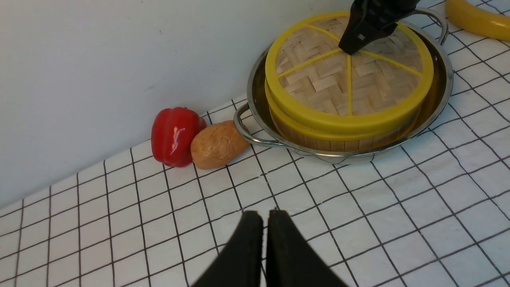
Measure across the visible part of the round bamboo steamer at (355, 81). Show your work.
Physical size ≈ 20.5 cm
Edges: (266, 81), (431, 81)
Size in the image = 431 - 266 = 165 px
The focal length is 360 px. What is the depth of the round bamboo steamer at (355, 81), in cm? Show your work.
Depth = focal length · physical size / size in the image = 360 · 20.5 / 165 = 44.7 cm
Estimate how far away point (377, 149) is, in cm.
44.1
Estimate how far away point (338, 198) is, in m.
0.46
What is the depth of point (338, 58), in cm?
47.4
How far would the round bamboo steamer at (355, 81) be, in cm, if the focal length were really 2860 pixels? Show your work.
Depth = focal length · physical size / size in the image = 2860 · 20.5 / 165 = 355.3 cm
